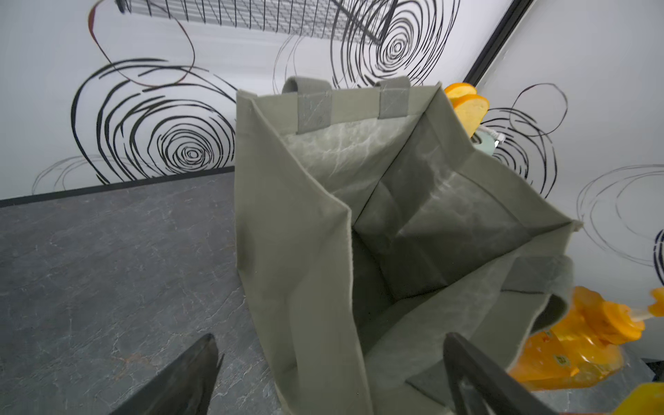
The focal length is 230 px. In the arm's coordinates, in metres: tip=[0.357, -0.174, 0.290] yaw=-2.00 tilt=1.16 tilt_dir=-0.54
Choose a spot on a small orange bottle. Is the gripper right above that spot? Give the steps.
Small orange bottle: at (570, 355)
Going straight down, the gripper lands at: (276, 388)
Error right in the image ≈ 0.294 m
Error up in the image ≈ 0.021 m
Image right, in the arm's axes = (cos(yaw), sin(yaw)) = (cos(-2.00), sin(-2.00)) = (-0.416, -0.909)
Image up, in the arm's axes = (-sin(yaw), cos(yaw)) = (0.909, -0.416)
Move = error right × image right + error up × image up = 0.294 × (-0.416, -0.909) + 0.021 × (0.909, -0.416) = (-0.103, -0.276) m
Goal = tip + move = (0.357, -0.174) + (-0.103, -0.276) = (0.254, -0.450) m
Distance to move = √((-0.103)² + (-0.276)²) = 0.295 m
Lined up (within 0.02 m)? 0.295 ≥ 0.02, so no
